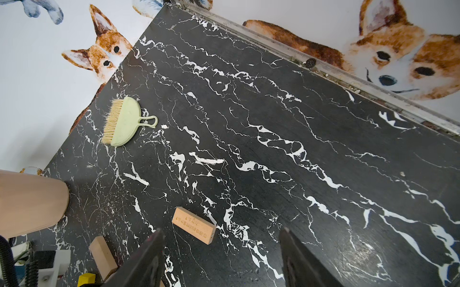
Is the TCP nearer the brush or the printed block? Answer: Looking at the brush and the printed block, the one closer to the robot's fingers is the printed block.
